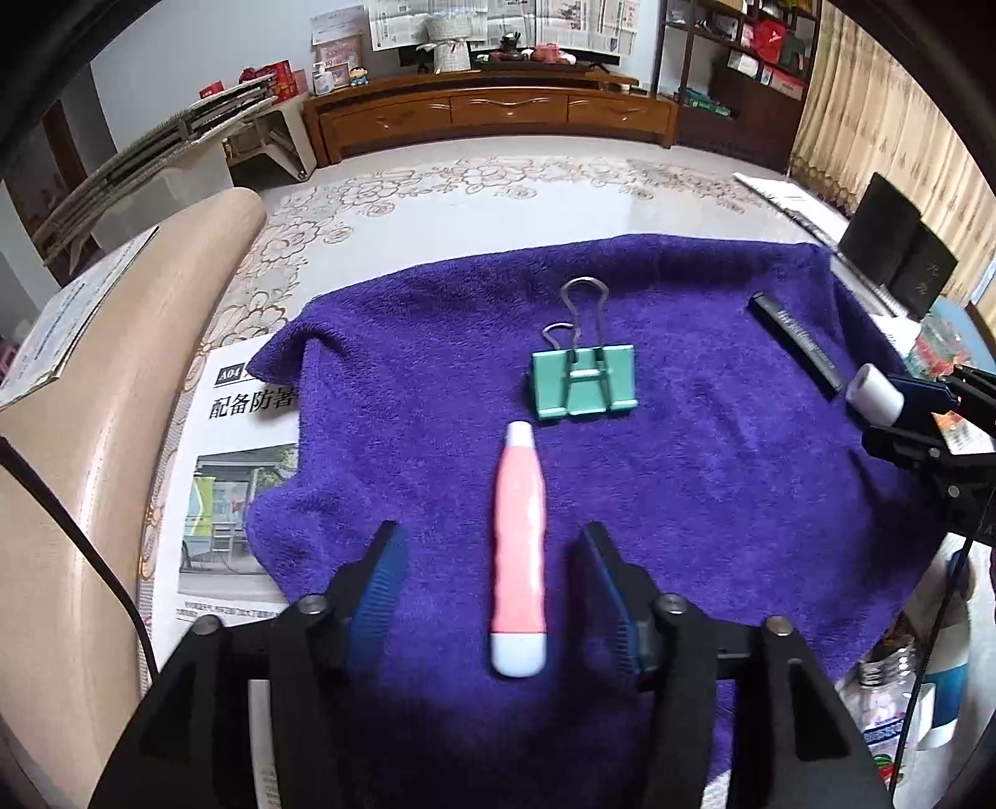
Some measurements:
I'd like to know the width of the pink pen located at (520, 548). [centimetres] Digits only.
1.6
When you look at this picture and think about how far things are from the camera, which would you say is nearer, the pink pen located at (520, 548) or the purple towel located at (405, 374)?
pink pen
What's the distance between the green binder clip located at (586, 380) and the black lighter located at (797, 340) in centimetres? Digits only.
14.4
